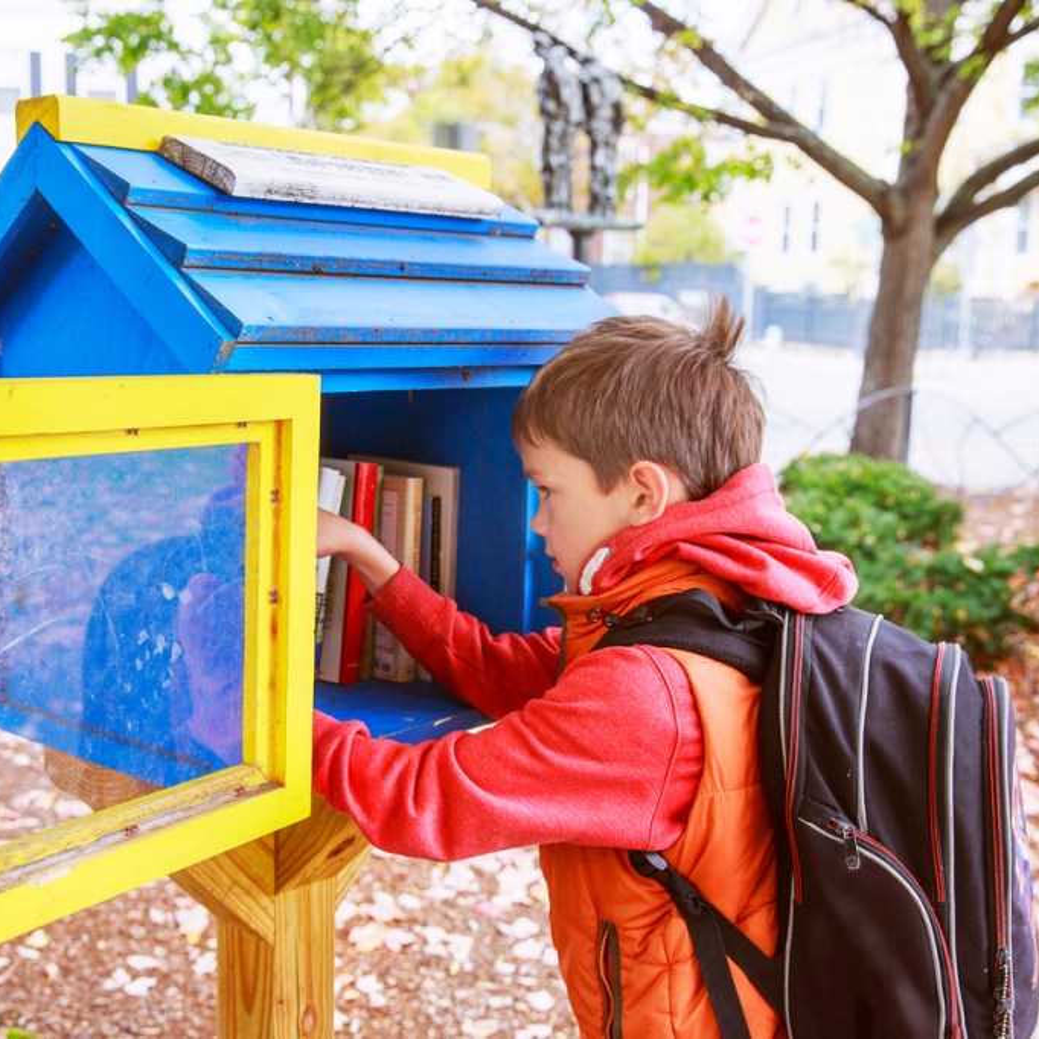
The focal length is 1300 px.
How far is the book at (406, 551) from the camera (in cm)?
209.8
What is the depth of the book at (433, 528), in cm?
215.2
